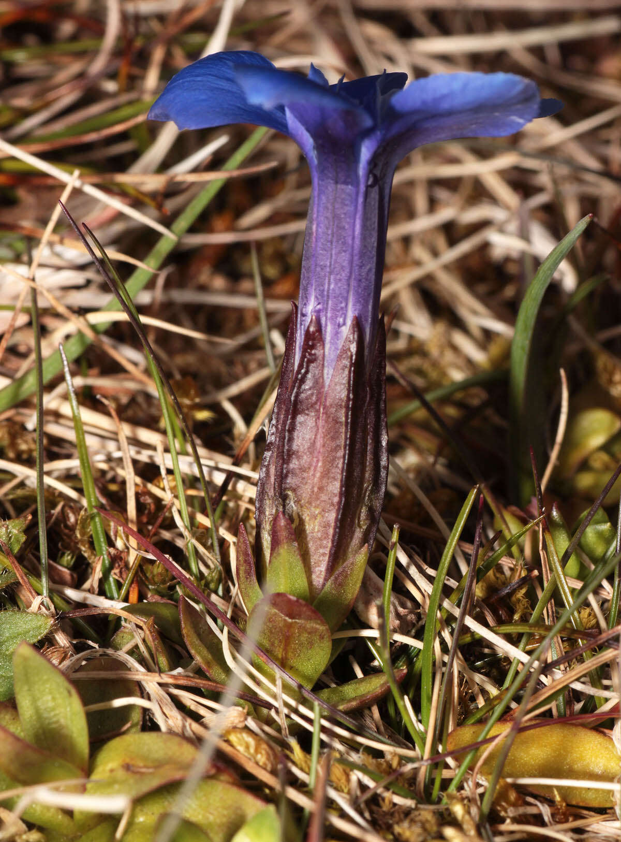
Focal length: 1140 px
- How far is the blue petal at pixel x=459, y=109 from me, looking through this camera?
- about 0.052 meters
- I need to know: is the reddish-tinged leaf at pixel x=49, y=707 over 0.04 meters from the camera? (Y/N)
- Y
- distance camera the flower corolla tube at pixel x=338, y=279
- about 0.057 meters
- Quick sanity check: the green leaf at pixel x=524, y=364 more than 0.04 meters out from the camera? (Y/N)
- Y
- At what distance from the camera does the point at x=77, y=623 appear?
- about 0.064 meters
